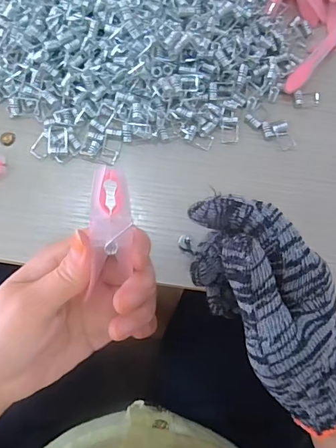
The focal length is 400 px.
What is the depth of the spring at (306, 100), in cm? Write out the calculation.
Edge pixels: (292, 98), (320, 98)
Real size ≈ 2.4 cm
Apparent size = 320 - 292 = 28 px
Distance = focal length * real size / apparent size = 400 * 2.4 / 28 = 34.3 cm
